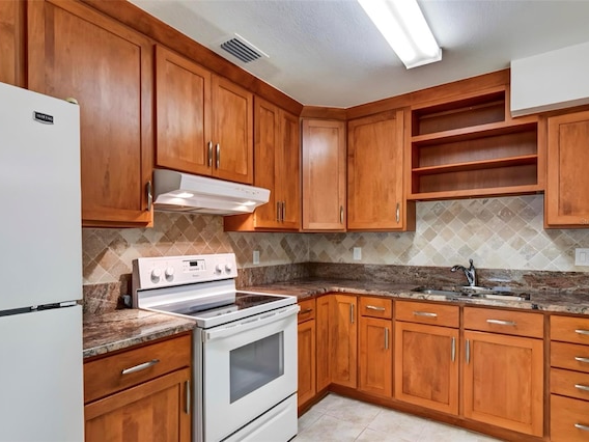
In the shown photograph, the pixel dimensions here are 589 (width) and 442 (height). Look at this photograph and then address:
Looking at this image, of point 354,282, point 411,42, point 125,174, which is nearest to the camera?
point 125,174

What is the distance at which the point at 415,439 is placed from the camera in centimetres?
232

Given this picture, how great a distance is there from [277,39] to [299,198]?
1290mm

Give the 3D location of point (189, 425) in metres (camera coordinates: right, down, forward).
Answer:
(-0.48, 0.94, 1.64)

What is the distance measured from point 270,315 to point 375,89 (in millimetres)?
1845

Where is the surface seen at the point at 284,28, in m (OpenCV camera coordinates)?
(-0.05, -1.02, 1.90)

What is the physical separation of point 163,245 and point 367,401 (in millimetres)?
1943

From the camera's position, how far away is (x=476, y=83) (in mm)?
2557

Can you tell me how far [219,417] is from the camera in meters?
1.71

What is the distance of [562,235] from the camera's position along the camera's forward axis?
8.39 ft

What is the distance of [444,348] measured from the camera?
2.46 m

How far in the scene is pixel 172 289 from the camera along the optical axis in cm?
216

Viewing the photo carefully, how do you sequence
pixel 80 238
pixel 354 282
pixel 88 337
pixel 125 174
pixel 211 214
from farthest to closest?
pixel 354 282 → pixel 211 214 → pixel 125 174 → pixel 88 337 → pixel 80 238

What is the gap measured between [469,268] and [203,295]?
6.68ft

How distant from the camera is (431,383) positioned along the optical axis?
8.24 ft

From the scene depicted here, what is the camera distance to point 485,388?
2.33 meters

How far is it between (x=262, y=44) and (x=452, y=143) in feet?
5.80

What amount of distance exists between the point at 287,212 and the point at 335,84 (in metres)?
1.01

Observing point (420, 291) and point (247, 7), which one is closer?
point (247, 7)

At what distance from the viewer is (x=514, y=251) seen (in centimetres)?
272

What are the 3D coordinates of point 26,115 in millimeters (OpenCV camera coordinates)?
(-743, -292, 976)

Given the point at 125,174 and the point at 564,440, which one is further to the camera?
the point at 564,440

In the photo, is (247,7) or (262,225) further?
(262,225)
